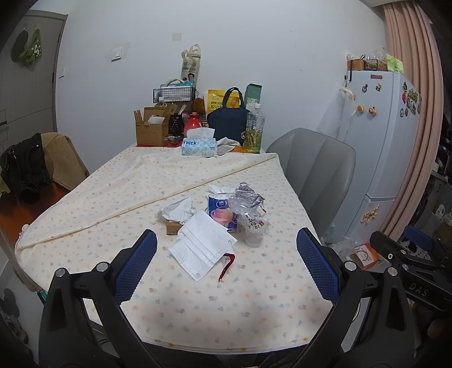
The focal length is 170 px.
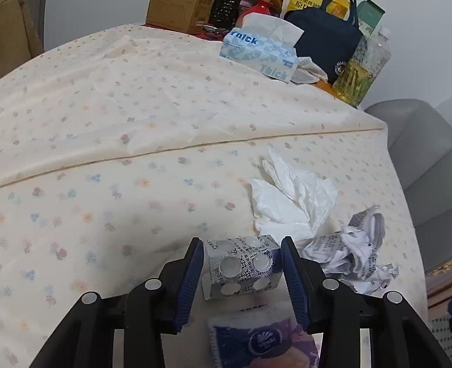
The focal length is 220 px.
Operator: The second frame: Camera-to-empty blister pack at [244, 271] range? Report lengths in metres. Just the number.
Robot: 0.111
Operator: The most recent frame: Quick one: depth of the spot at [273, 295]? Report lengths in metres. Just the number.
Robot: 0.130
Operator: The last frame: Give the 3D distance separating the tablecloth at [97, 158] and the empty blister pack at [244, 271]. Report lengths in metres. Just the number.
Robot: 0.135
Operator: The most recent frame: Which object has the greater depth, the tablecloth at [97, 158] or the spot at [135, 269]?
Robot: tablecloth at [97, 158]
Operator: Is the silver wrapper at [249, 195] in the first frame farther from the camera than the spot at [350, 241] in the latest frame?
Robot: yes
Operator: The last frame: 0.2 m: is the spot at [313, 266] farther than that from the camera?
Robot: no
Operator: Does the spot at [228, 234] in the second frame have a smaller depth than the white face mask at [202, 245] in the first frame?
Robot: yes
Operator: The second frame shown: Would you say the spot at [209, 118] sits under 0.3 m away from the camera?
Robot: yes
